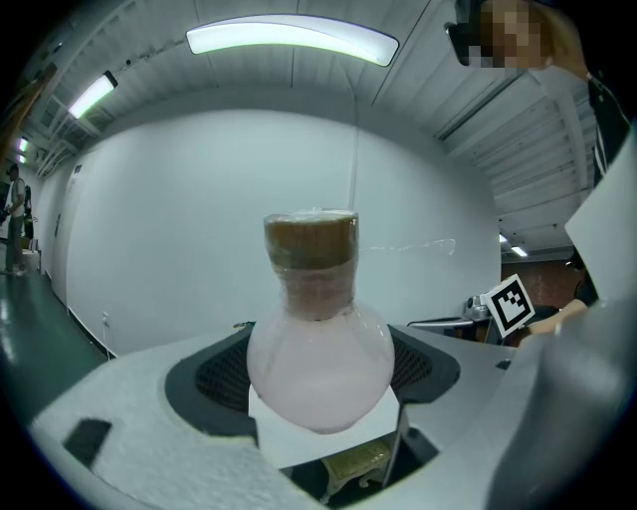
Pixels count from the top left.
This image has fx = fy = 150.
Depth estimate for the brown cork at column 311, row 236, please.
5.1 centimeters
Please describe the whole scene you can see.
A round, clear flask with a brown stopper is in the centre, in front of a large white wall. Bright lights hang from a pale ceiling, and the floor at the left is green. A person stands far off on the left, and a black-and-white square marker is visible on the right.
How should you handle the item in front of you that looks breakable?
Gently, keeping it upright
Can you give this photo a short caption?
Corked round flask in a white-walled room
